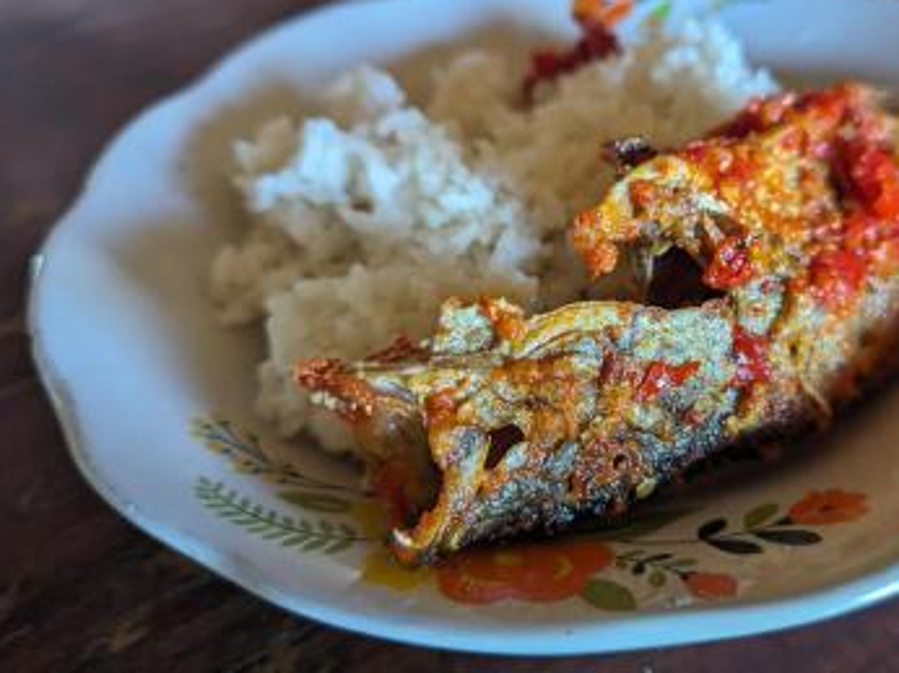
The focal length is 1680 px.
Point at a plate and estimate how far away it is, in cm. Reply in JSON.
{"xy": [708, 531], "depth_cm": 31.7}
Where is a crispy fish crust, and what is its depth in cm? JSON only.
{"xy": [697, 354], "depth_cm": 31.7}
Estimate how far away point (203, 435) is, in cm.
33.4
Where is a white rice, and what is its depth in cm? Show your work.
Location: (445, 193)
Edges: (222, 313), (736, 42)
Size in the image = √((736 - 222)² + (313 - 42)²) = 581 px
Actual size ≈ 13.1 cm
Depth = focal length × actual size / size in the image = 1680 × 13.1 / 581 = 37.9 cm
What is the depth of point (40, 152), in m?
0.44
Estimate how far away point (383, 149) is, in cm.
38.0
